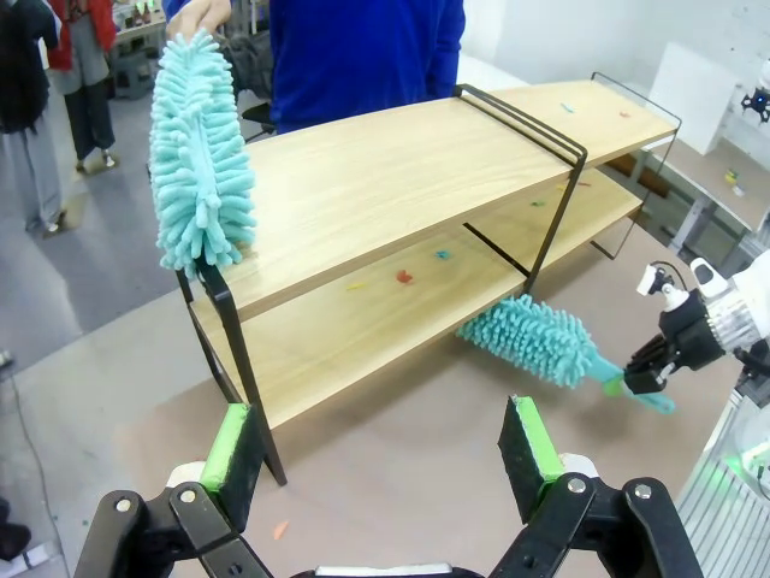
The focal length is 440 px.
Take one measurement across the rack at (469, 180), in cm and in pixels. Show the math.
Physical size ≈ 28.7 cm
Opposite edges: (334, 122), (479, 310)
Size in pixels = √((479 - 334)² + (310 - 122)²) = 237 px
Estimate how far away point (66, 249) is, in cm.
181.8
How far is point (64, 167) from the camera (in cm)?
230.2
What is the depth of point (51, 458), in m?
1.136
